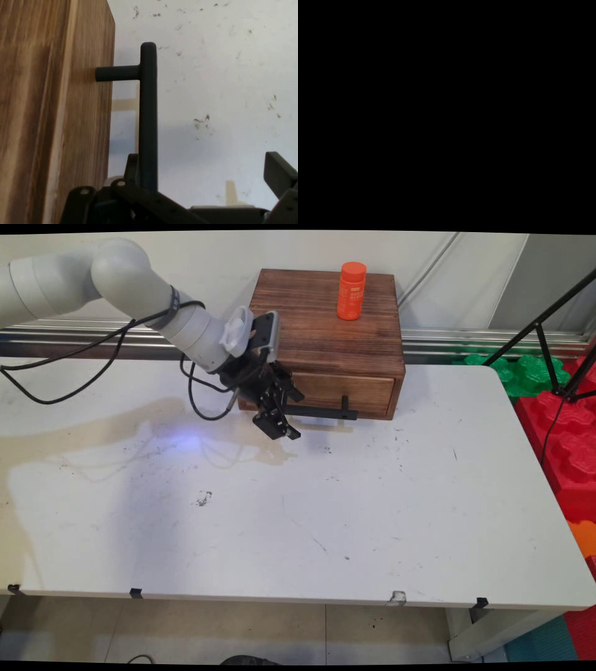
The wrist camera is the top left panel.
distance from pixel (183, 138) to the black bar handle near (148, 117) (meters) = 0.077
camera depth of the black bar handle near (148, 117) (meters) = 0.224
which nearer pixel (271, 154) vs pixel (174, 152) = pixel (271, 154)
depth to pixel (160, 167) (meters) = 0.280
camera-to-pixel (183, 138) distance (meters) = 0.287
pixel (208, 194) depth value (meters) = 0.264
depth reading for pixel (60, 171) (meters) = 0.170
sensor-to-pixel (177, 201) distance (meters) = 0.266
